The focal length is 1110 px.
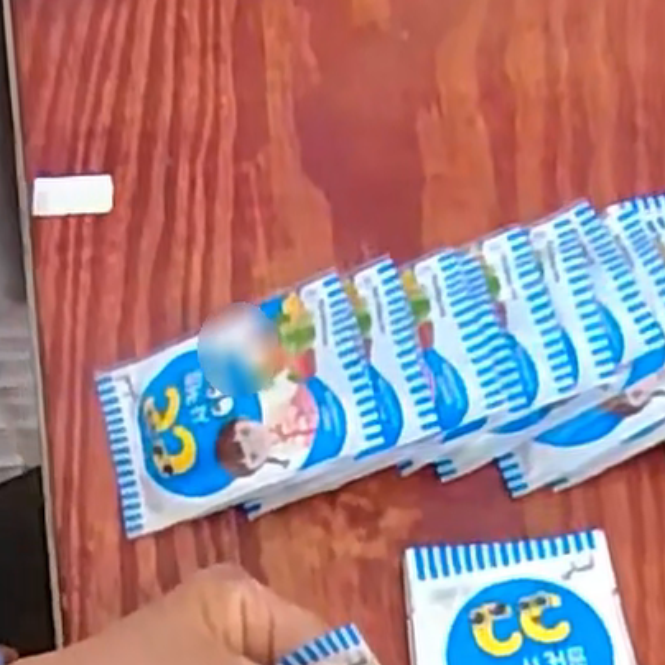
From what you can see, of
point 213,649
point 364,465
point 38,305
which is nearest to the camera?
point 213,649

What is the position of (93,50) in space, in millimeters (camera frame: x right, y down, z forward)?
(-104, -122, 486)

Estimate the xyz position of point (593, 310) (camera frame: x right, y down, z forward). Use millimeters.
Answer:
(92, -7, 401)

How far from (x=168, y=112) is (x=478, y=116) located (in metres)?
0.13

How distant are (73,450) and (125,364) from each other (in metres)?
0.04

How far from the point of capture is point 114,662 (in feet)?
1.04

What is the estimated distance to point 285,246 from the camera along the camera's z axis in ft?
1.49

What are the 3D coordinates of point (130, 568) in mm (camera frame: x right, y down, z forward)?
(-73, 86, 396)

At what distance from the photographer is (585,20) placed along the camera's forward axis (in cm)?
50.1

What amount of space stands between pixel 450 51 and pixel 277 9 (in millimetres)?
78

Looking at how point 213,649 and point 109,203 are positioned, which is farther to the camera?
point 109,203

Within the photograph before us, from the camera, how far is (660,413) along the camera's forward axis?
1.316ft

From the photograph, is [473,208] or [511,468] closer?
[511,468]

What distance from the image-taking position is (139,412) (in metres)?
0.41

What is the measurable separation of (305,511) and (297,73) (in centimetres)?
19.4

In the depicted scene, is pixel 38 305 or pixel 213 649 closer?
pixel 213 649

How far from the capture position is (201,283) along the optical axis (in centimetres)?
43.8

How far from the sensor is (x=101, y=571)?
0.40 meters

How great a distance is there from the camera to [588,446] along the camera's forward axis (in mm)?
409

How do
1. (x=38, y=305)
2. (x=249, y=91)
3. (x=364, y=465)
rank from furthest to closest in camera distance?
1. (x=249, y=91)
2. (x=38, y=305)
3. (x=364, y=465)

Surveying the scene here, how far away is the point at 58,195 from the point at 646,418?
0.24 m

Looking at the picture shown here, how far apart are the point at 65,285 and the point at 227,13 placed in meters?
0.14

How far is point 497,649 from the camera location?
0.38m
